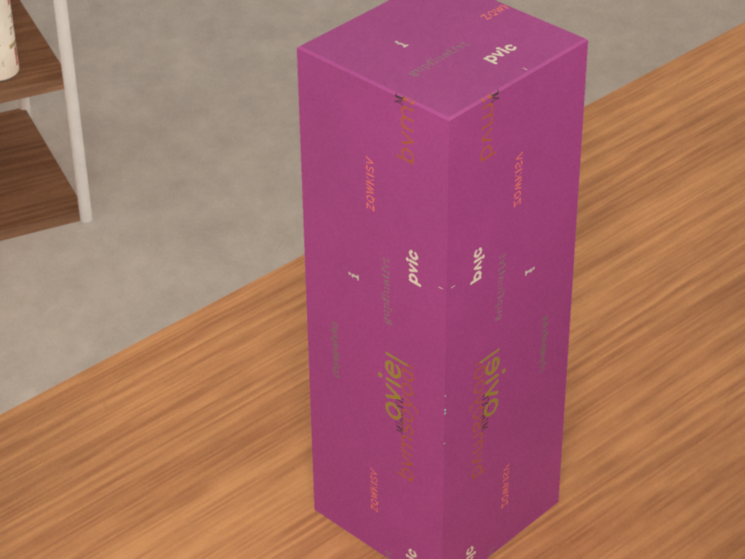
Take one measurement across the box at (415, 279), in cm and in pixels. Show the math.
True size ≈ 9.4 cm
Edges: (305, 279), (572, 279)
Size in the image = 572 - 305 = 267 px
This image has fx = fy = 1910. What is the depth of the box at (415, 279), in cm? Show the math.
Depth = focal length · true size / size in the image = 1910 · 9.4 / 267 = 67.2 cm
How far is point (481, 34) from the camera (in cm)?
62.7
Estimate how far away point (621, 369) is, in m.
0.813
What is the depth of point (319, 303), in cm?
67.8
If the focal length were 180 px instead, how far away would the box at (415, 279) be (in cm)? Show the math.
Depth = focal length · true size / size in the image = 180 · 9.4 / 267 = 6.3 cm
